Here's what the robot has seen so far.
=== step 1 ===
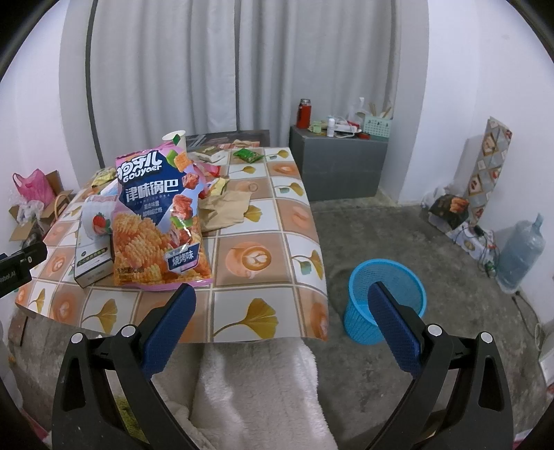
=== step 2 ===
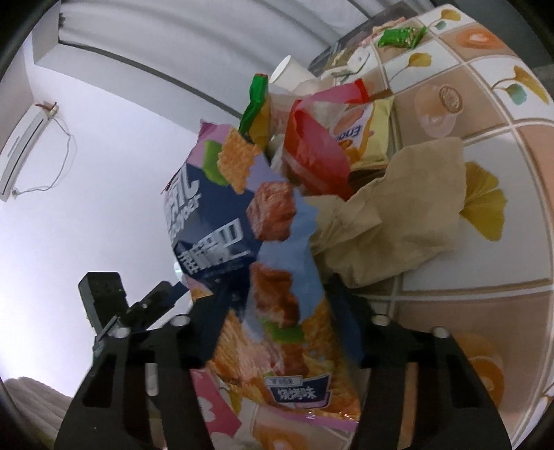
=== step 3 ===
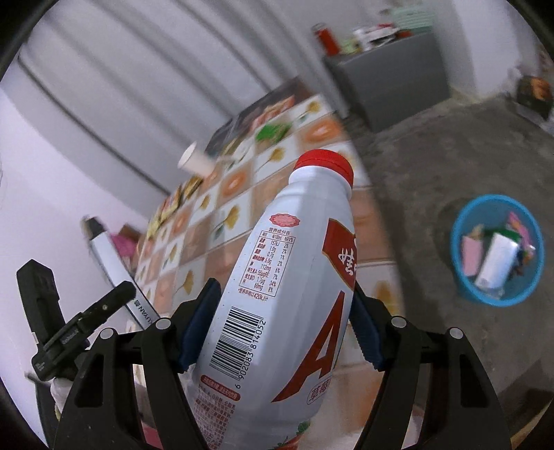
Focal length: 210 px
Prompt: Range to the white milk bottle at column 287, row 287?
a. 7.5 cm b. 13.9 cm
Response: a

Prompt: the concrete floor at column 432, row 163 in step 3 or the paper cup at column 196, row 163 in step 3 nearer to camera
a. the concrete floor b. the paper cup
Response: b

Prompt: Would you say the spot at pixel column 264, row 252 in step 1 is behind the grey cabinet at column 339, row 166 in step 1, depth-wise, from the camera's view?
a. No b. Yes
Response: a

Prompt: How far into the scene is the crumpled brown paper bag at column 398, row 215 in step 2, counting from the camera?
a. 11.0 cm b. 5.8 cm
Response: a

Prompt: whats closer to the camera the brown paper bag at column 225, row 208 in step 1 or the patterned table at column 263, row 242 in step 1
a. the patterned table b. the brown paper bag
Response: a

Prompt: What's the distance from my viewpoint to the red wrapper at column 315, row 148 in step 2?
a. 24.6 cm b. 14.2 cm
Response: b

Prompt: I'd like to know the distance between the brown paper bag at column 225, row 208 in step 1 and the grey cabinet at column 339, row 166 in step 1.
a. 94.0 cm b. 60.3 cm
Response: a

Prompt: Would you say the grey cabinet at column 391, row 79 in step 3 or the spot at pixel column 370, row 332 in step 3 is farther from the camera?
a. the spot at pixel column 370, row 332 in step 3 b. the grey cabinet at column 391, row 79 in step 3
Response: b

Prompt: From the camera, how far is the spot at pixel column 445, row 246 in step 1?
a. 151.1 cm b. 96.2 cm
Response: b

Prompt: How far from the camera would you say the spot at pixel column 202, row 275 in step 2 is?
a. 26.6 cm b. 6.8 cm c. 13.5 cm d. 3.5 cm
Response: c

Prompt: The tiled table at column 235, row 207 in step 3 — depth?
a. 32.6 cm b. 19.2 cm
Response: a

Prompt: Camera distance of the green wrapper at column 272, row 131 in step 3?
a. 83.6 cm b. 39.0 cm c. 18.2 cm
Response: b

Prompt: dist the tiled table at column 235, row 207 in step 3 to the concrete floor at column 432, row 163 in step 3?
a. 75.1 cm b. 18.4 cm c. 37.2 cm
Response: a

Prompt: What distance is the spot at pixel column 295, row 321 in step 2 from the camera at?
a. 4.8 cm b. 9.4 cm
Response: b

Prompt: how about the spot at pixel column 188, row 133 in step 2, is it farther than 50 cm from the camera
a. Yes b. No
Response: a

